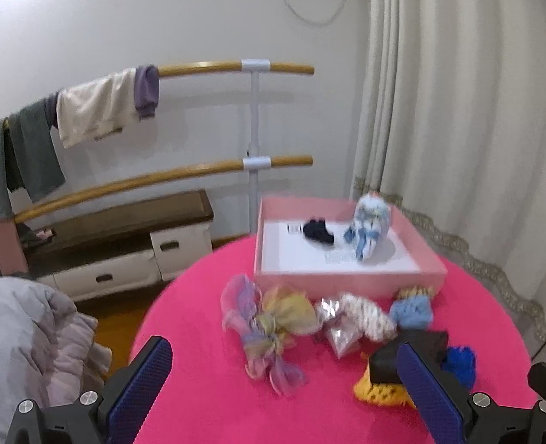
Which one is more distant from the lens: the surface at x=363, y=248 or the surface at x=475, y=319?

the surface at x=363, y=248

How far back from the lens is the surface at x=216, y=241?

172.8 centimeters

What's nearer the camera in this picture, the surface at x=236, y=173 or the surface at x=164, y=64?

the surface at x=164, y=64

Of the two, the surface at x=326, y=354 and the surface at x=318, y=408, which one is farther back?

the surface at x=326, y=354

